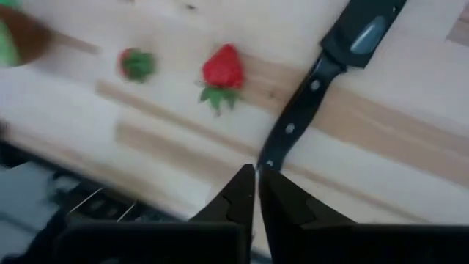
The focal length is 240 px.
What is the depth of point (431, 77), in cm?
16.4
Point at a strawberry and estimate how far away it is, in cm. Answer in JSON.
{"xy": [222, 69], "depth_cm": 17.1}
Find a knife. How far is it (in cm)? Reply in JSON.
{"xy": [350, 41], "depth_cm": 15.4}
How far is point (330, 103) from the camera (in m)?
0.18
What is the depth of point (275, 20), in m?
0.17
